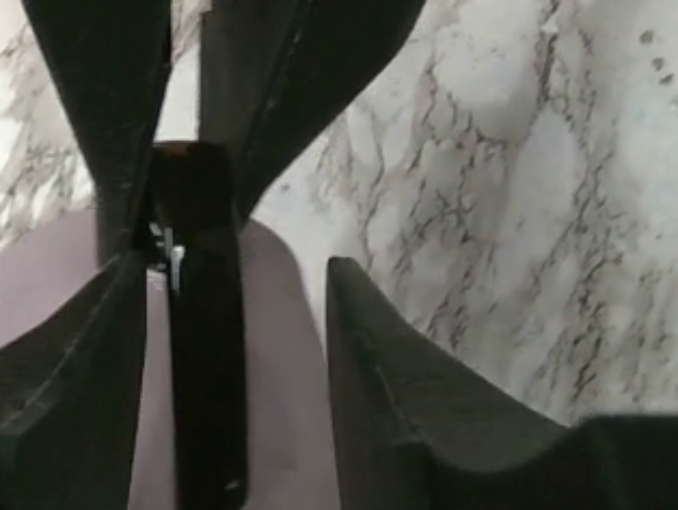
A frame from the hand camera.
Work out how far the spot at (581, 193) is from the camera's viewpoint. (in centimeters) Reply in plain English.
The spot at (581, 193) has a depth from the camera of 32.5 cm.
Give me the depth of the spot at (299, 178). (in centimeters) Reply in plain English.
The z-distance from the camera to the spot at (299, 178) is 37.8 cm.
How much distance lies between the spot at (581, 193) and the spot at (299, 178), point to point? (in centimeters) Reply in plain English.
From the spot at (581, 193) to the spot at (299, 178) it is 12.2 cm.
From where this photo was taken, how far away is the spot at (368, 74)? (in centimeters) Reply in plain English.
In this image, the depth of the spot at (368, 74) is roughly 14.6 cm.
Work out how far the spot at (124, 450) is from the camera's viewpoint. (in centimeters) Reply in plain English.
The spot at (124, 450) appears at a camera distance of 13.9 cm.
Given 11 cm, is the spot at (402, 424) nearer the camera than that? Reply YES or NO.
YES.
